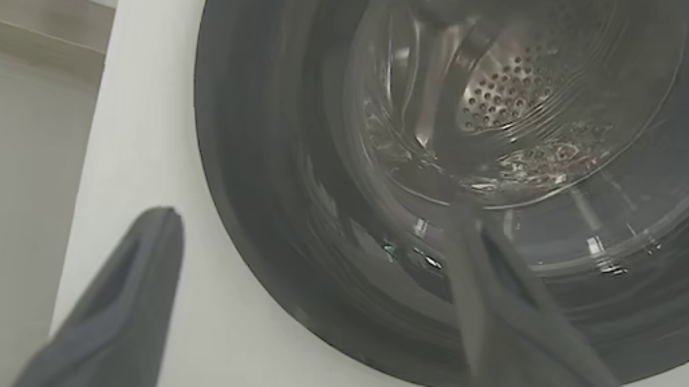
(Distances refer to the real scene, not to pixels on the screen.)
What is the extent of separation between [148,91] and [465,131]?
0.242 metres

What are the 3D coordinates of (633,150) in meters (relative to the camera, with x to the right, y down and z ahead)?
(0.225, -0.033, 0.528)

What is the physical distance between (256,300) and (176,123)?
165mm

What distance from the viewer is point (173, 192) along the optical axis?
18.67 inches

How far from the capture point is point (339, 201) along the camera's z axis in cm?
47.4

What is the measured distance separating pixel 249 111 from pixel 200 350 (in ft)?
0.779

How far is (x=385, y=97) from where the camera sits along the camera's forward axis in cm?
48.1

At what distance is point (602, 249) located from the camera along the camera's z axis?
1.754ft

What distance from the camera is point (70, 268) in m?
0.506

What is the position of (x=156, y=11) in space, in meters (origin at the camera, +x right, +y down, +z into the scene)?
(-0.120, -0.113, 0.406)

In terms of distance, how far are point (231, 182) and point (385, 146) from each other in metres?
0.122

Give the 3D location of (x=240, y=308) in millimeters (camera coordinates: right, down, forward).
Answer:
(-84, 91, 541)

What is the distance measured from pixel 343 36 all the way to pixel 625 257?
280 mm

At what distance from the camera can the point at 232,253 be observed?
1.668 feet

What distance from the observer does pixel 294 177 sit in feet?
1.483

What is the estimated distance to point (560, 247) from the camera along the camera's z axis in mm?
548

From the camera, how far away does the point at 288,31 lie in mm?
397

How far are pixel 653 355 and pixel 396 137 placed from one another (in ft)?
0.842
